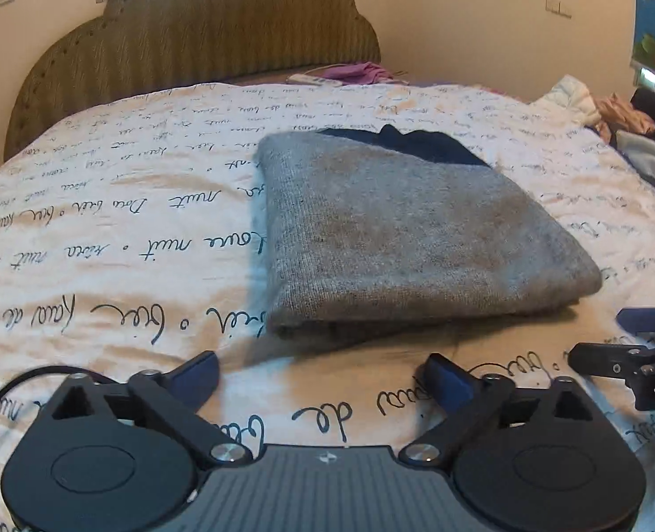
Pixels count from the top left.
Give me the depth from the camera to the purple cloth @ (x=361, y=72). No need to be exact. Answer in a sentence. The purple cloth @ (x=361, y=72) is at a depth of 37 in.
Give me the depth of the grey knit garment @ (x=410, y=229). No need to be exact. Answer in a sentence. The grey knit garment @ (x=410, y=229) is at a depth of 7 in.
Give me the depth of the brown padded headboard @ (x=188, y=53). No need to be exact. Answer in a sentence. The brown padded headboard @ (x=188, y=53) is at a depth of 35 in.
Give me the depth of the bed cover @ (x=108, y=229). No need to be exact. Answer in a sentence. The bed cover @ (x=108, y=229) is at a depth of 8 in.
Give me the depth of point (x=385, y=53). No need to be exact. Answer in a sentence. Point (x=385, y=53) is at a depth of 77 in.
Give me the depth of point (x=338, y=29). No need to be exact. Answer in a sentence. Point (x=338, y=29) is at a depth of 57 in.
